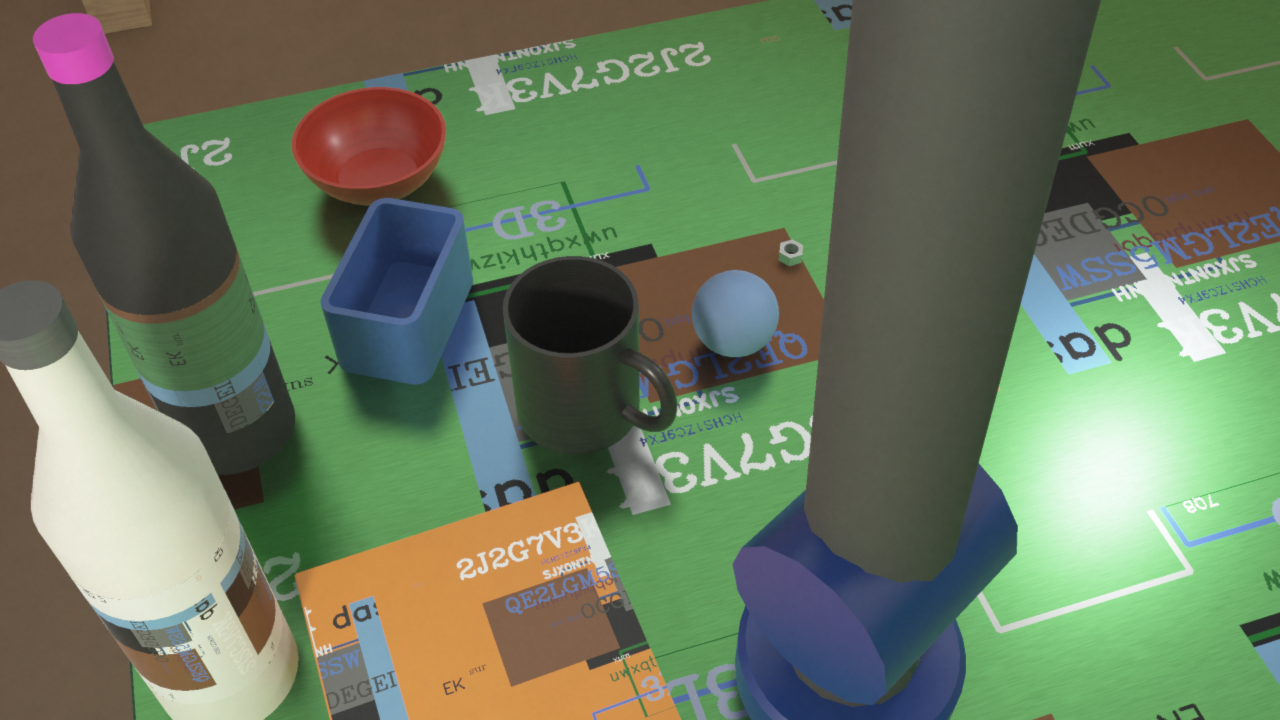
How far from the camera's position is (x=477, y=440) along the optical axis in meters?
0.802

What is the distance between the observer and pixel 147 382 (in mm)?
727

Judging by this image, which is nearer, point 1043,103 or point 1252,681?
point 1043,103

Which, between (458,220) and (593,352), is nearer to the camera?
(593,352)

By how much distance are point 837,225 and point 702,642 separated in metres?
0.344

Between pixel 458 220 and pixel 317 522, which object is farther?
pixel 458 220

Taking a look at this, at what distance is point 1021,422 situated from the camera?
0.808m

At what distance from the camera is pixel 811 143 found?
97.7cm

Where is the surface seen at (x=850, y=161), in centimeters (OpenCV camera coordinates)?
(6.8, -6.4, 40.7)

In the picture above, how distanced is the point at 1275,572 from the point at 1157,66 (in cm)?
47.1

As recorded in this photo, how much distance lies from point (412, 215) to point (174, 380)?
0.210 m

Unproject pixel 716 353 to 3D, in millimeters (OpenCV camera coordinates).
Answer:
(51, -4, 845)

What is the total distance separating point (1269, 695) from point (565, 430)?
0.421m

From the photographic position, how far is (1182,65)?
103.5 centimetres

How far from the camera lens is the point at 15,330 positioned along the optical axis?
464mm

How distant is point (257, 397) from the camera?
0.754 m

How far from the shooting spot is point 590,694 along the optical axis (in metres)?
0.665
